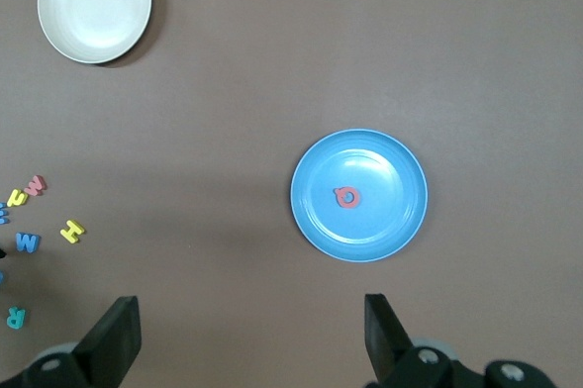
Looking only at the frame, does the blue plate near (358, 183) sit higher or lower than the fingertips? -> In the frame, the blue plate near (358, 183) appears higher than the fingertips.
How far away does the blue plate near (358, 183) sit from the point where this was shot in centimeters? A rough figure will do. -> Close to 58 centimeters.
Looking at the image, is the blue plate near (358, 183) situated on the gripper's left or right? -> Right, I think.
